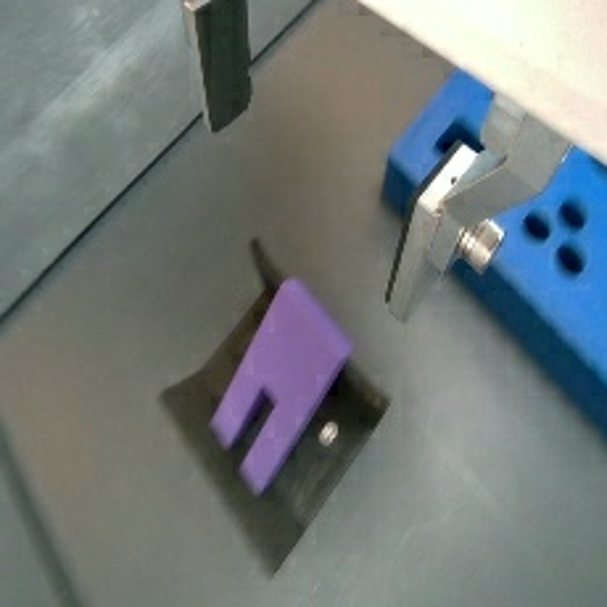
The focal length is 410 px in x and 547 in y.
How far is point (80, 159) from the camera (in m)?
0.367
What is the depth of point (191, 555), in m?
0.295
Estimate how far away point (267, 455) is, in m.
0.275
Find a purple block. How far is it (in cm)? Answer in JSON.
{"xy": [296, 352], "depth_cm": 25.8}
